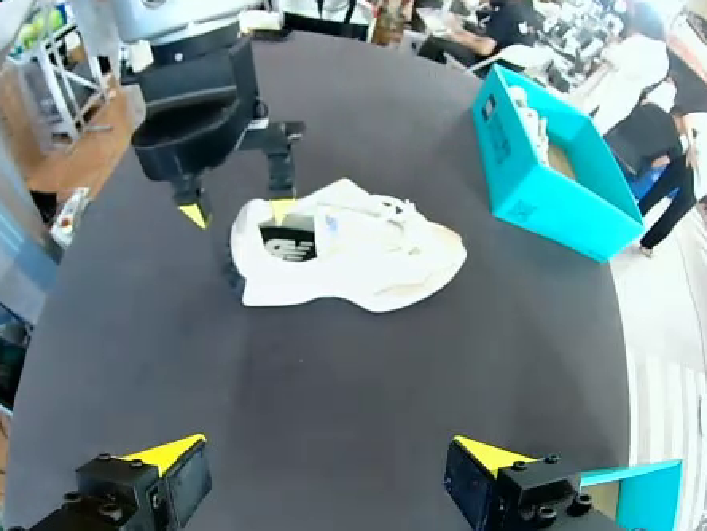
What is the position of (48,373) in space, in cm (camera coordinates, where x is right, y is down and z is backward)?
(-38.6, 11.8, -27.6)

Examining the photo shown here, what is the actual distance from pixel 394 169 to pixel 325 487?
0.472 m

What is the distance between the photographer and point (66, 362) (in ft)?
0.953

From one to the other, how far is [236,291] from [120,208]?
24.3cm

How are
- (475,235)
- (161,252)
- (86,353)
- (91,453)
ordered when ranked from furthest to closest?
(475,235) > (161,252) > (86,353) > (91,453)

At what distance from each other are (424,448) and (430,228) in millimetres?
258

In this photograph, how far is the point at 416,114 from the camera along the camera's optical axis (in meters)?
0.651

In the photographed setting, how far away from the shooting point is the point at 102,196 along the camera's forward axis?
0.417m

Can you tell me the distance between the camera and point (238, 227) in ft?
1.033

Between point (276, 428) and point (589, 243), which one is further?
point (589, 243)

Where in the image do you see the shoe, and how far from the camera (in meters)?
(355, 255), 0.331 meters

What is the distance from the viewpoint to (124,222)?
0.403 meters

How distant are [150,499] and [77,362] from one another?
0.380 metres

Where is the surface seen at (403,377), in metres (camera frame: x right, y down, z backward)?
(0.060, 0.129, -0.375)

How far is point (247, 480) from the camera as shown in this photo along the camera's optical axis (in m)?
0.283

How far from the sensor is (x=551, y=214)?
0.501m

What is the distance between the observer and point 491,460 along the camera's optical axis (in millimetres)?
81
